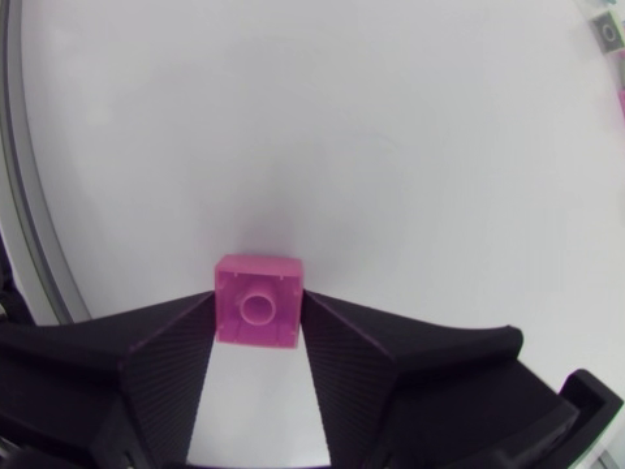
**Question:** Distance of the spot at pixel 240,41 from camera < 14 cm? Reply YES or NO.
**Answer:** YES

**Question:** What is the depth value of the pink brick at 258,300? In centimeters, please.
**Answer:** About 10.0 cm

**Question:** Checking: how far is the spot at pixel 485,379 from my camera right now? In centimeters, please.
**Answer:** About 4.2 cm

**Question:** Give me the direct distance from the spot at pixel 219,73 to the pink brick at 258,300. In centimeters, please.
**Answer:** About 9.4 cm

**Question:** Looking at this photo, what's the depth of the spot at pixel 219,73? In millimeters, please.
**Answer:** About 109 mm

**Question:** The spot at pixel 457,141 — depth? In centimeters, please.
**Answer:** About 11.9 cm

